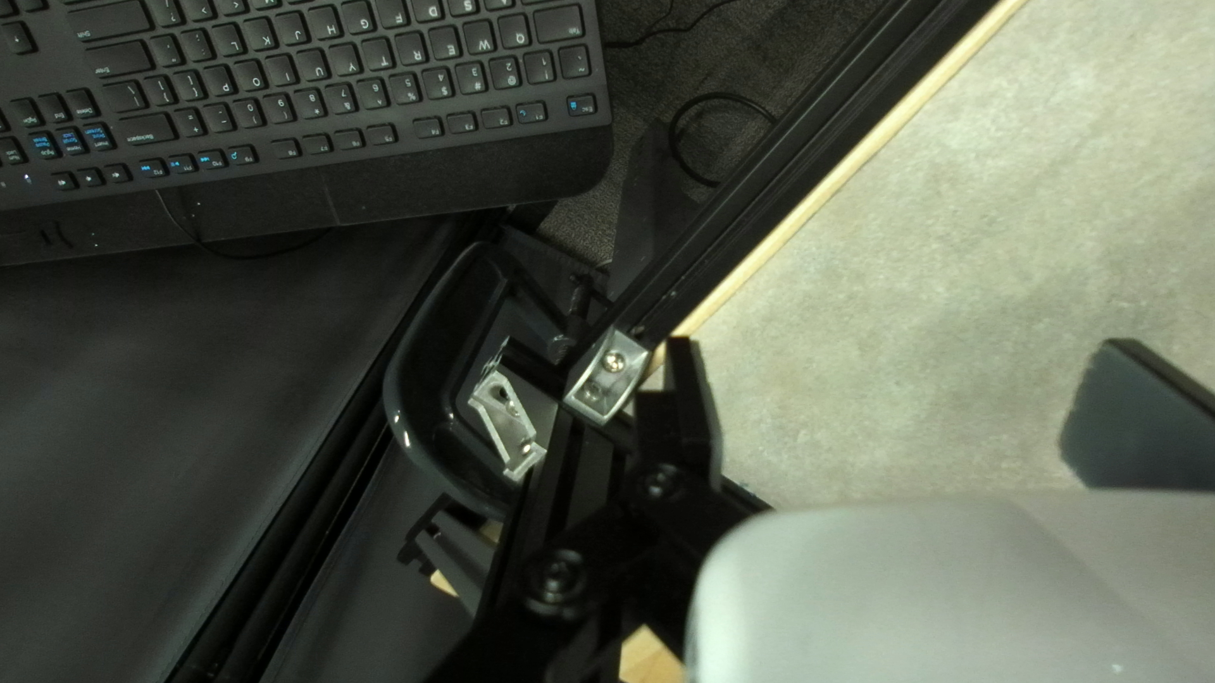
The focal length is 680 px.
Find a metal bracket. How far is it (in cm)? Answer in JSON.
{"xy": [609, 369], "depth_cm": 26.2}
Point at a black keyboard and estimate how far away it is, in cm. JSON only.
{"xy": [166, 93], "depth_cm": 38.7}
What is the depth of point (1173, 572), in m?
0.071
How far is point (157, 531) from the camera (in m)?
0.522
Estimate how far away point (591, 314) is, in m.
0.448
